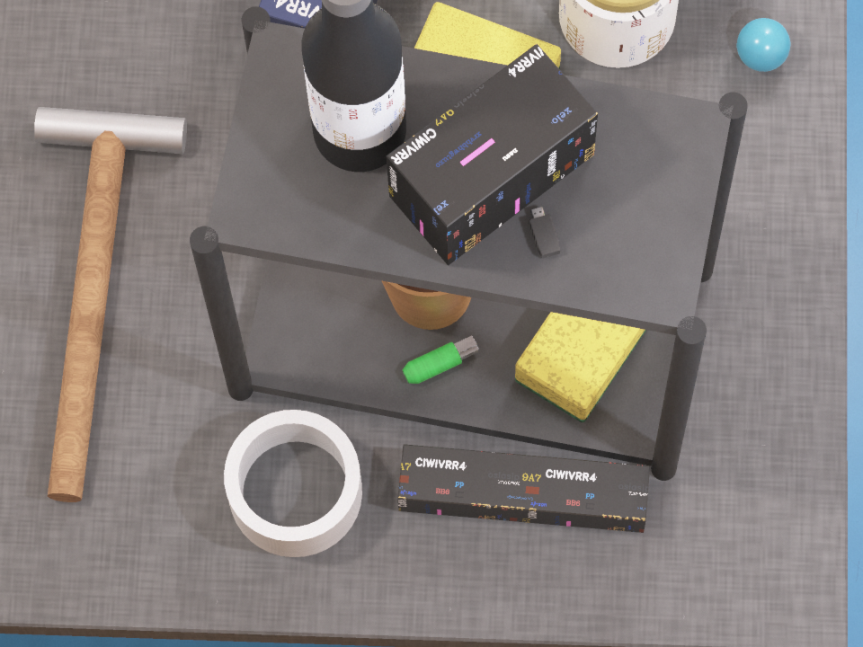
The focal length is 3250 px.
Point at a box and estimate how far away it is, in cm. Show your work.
Location: (523, 488)
Opposite edges: (400, 477), (646, 499)
Size in pixels = sqrt((646 - 400)**2 + (499 - 477)**2) = 247 px
Actual size ~ 17.5 cm
Depth = focal length * actual size / size in pixels = 3250 * 17.5 / 247 = 230.3 cm
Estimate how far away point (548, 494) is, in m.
2.31
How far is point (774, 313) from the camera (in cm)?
238.2
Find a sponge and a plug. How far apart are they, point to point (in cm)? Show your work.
Sponge: at (574, 361), depth ~ 231.6 cm
Plug: at (439, 360), depth ~ 234.4 cm
Difference across the image ~ 9.7 cm
Depth difference = 234.4 - 231.6 = 2.8 cm
Distance = sqrt(difference across the image**2 + depth difference**2) = sqrt(9.7**2 + 2.8**2) = 10.1 cm
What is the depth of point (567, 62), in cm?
244.5
